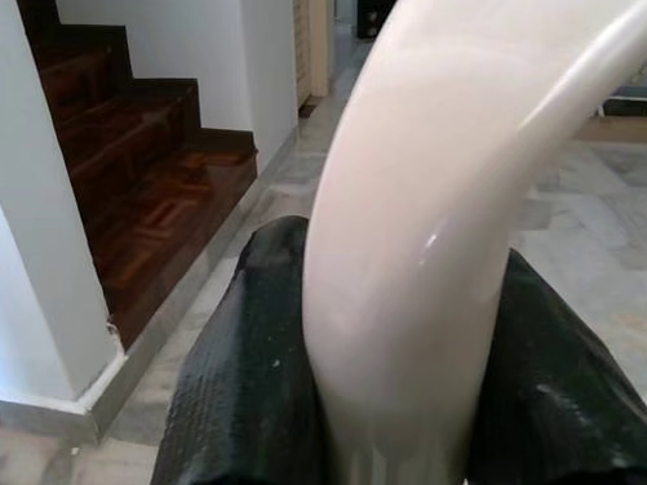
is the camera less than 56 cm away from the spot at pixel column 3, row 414 No
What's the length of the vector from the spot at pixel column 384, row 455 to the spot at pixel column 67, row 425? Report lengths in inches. Approximately 41.0 in
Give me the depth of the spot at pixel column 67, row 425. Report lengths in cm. Approximately 93.7 cm
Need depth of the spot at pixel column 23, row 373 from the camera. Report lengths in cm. Approximately 89.8 cm
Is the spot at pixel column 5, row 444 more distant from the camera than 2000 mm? No
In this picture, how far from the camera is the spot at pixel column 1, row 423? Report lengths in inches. Approximately 38.8 in
